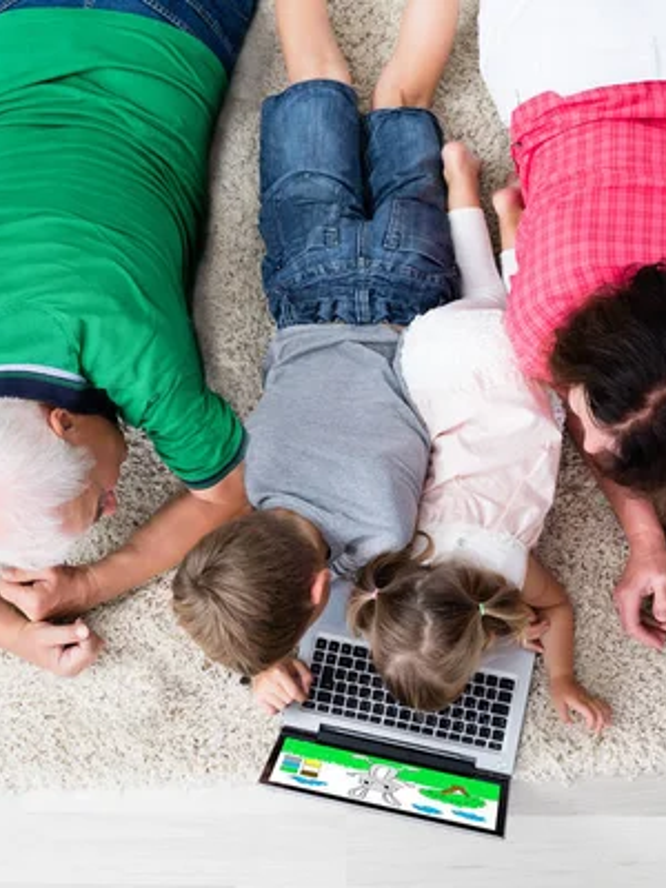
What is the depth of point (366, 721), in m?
1.162
